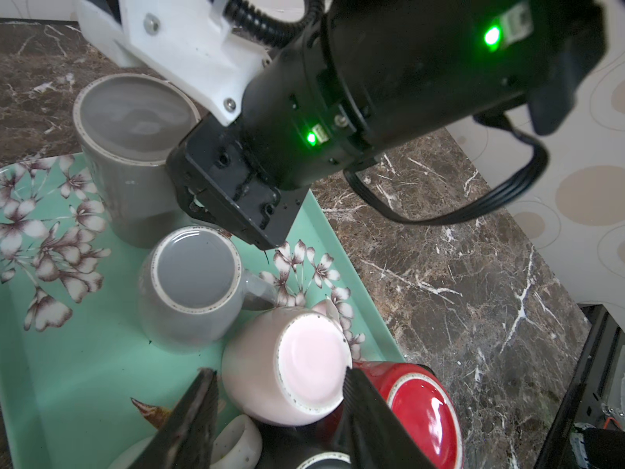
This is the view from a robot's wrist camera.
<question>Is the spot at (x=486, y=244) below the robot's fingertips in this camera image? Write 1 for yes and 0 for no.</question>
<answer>0</answer>
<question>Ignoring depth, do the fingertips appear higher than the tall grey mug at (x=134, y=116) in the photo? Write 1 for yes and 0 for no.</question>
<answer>0</answer>
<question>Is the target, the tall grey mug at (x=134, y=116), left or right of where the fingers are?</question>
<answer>left</answer>
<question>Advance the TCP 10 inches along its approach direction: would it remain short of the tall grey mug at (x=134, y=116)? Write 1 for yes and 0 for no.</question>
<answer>0</answer>
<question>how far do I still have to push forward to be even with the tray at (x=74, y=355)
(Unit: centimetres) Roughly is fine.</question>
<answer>approximately 8 centimetres</answer>
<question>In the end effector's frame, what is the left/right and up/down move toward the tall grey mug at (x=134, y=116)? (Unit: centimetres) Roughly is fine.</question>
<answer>10 centimetres left / 7 centimetres up</answer>
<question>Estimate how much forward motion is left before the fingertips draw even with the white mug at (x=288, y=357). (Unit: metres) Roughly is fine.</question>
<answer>approximately 0.04 metres</answer>
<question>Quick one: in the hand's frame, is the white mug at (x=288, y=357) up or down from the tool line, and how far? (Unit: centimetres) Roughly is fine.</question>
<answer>4 centimetres down</answer>
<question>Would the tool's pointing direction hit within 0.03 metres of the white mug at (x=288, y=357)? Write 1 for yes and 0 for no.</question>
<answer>0</answer>
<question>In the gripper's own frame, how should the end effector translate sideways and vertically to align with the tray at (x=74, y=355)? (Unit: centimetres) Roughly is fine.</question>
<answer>16 centimetres left / 8 centimetres down</answer>
